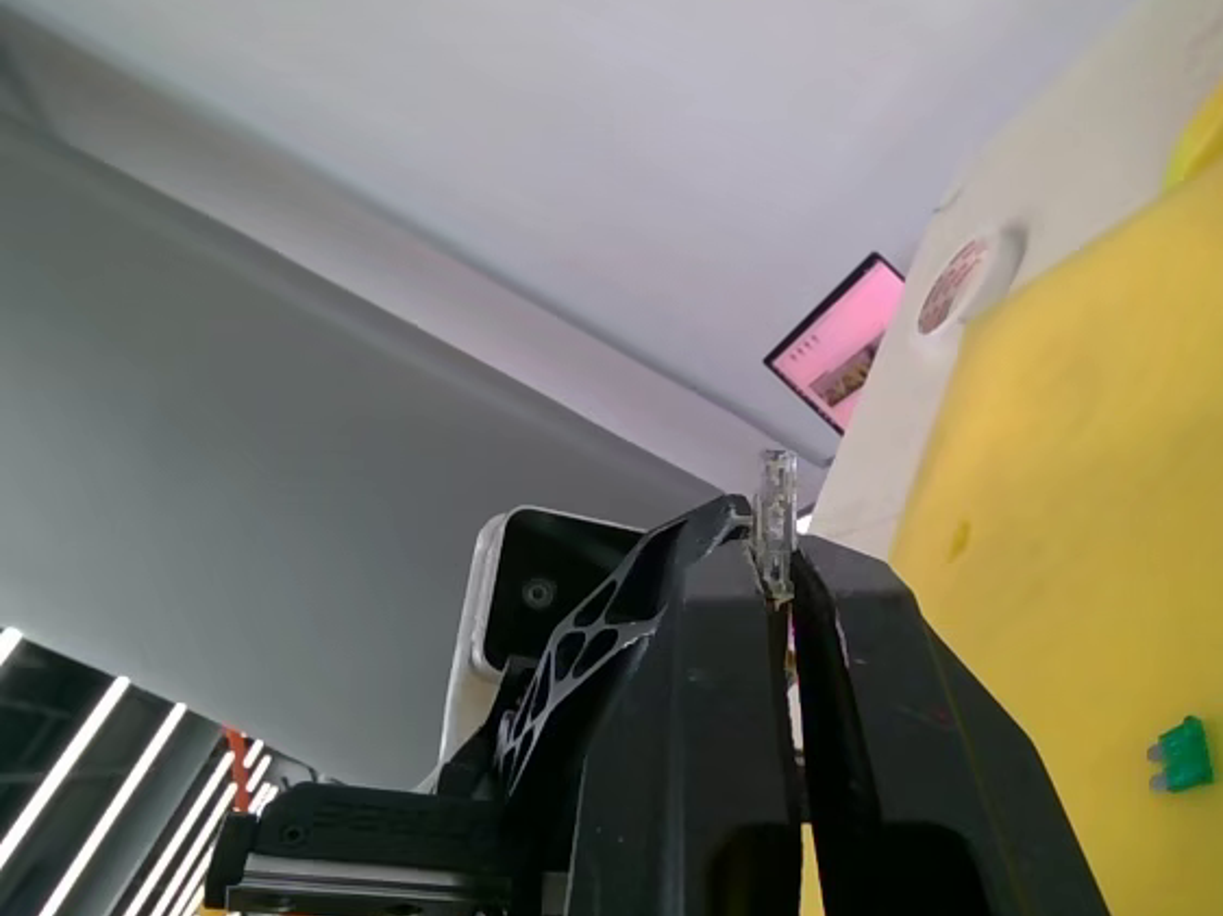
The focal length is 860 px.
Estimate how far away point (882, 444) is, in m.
0.658
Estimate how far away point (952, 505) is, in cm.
47.6
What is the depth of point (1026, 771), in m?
0.063
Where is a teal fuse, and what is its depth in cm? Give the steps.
Location: (1182, 753)
Endpoints: (1171, 729), (1184, 788)
Apparent size = √((1184 - 1171)² + (788 - 729)²) = 60 px
Physical size ≈ 1.7 cm
Distance = focal length · physical size / apparent size = 860 · 1.7 / 60 = 24.4 cm
